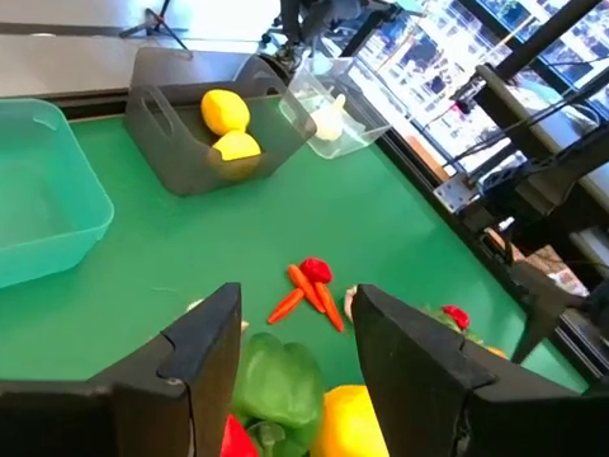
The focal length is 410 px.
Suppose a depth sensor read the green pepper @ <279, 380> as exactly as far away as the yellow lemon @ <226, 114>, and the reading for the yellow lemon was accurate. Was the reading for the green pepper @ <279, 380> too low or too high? Too high.
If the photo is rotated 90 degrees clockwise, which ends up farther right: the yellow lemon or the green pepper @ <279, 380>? The yellow lemon.
